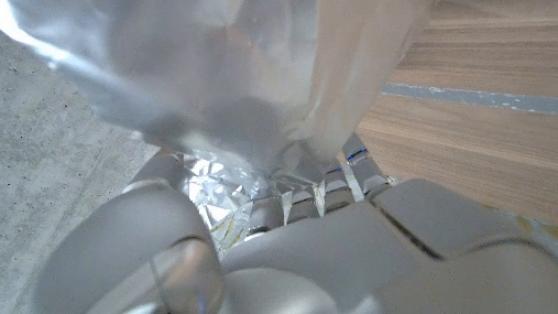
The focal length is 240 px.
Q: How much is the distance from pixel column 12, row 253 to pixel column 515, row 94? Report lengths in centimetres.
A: Estimated: 92.3 centimetres.
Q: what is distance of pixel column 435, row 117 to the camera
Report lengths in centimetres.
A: Roughly 27.1 centimetres.
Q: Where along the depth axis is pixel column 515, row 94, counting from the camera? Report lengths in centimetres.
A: Depth: 20.6 centimetres.
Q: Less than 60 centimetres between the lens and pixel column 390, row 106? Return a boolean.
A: True
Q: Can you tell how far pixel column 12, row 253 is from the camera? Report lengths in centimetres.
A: Approximately 54.0 centimetres.
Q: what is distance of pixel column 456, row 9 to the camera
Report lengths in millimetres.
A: Approximately 166 millimetres.
